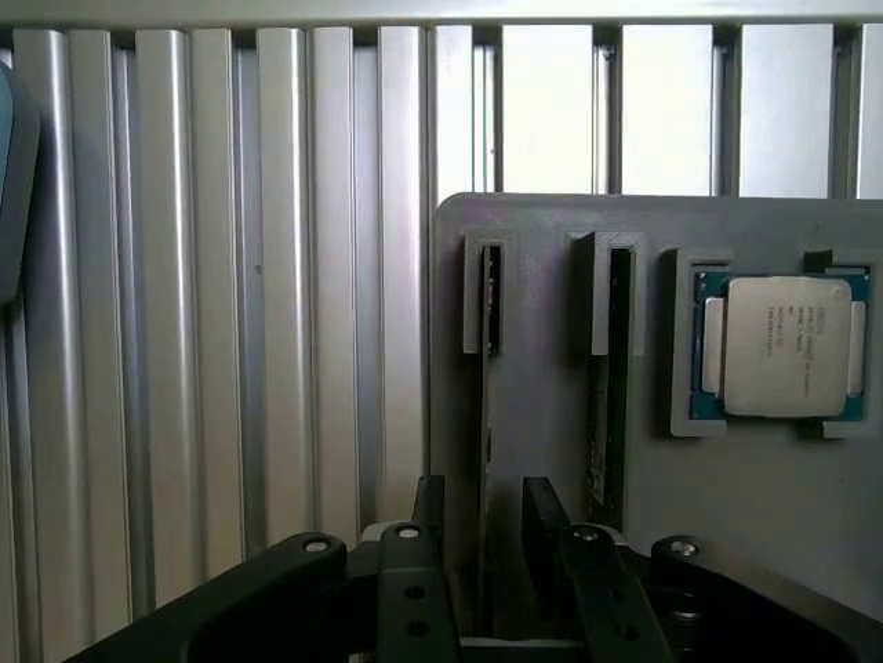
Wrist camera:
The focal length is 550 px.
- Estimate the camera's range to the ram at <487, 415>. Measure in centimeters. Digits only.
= 16.5
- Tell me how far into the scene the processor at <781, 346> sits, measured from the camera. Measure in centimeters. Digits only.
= 16.1
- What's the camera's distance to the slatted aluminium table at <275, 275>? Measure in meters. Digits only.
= 0.184
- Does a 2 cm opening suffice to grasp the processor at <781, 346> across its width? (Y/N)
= N.
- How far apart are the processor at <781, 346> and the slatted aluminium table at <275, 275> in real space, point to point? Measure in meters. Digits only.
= 0.162
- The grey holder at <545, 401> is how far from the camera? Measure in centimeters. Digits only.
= 17.7
